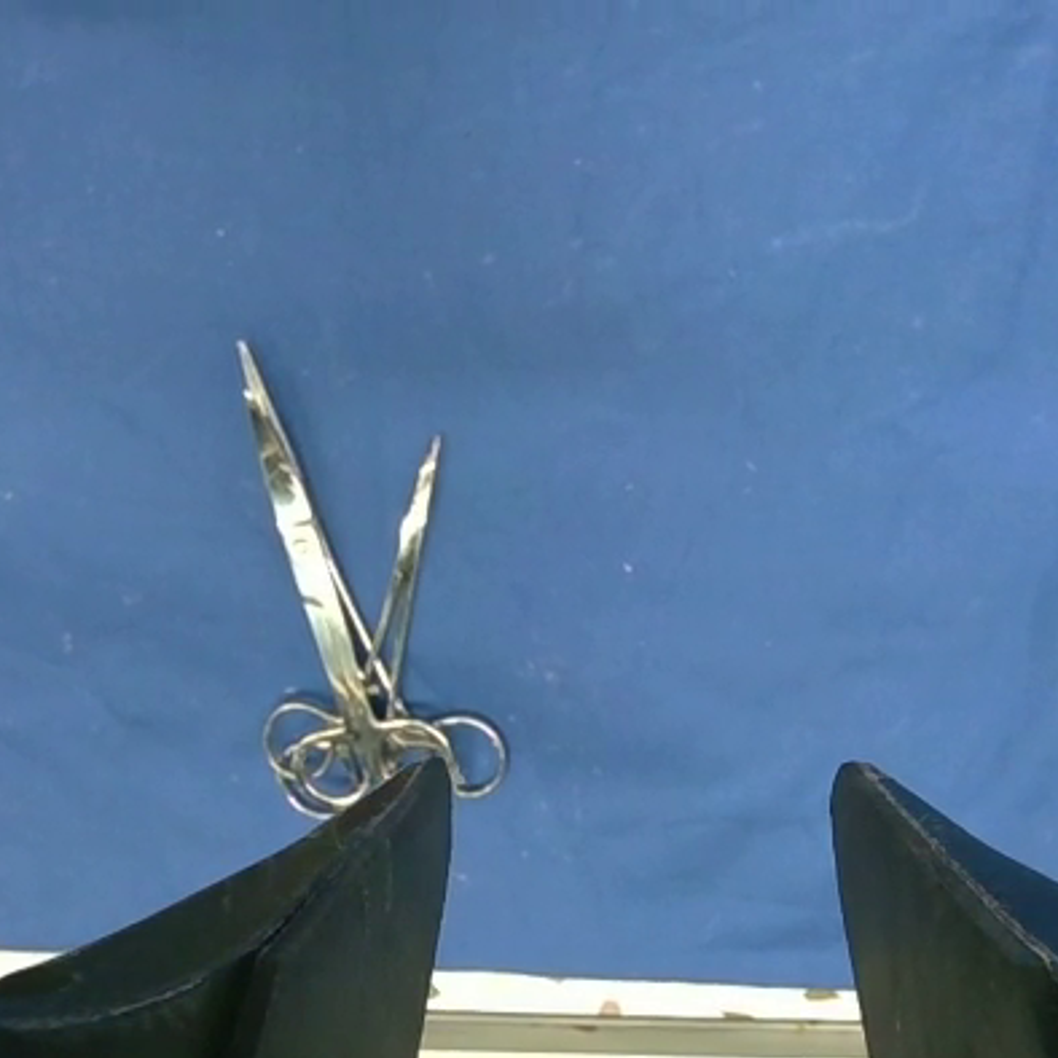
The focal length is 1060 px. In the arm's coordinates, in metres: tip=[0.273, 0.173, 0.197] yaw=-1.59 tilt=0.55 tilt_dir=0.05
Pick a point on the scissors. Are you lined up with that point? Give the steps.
Scissors: pixel (355, 739)
Spot straight below the gripper: (670, 530)
Offset right in the picture: about -0.102 m
Offset up in the picture: about -0.070 m
Picture right, in the arm's axes = (cos(yaw), sin(yaw)) = (cos(-1.59), sin(-1.59)) = (-0.019, -1.000)
Picture up, in the arm's axes = (-sin(yaw), cos(yaw)) = (1.000, -0.019)
Move = offset right * picture right + offset up * picture up = -0.102 * (-0.019, -1.000) + (-0.070) * (1.000, -0.019) = (-0.068, 0.103) m
Target = tip + move = (0.273, 0.173) + (-0.068, 0.103) = (0.205, 0.276) m
Distance to move = sqrt((-0.068)^2 + 0.103^2) = 0.123 m
Lined up (within 0.02 m)? 0.123 >= 0.02, so no
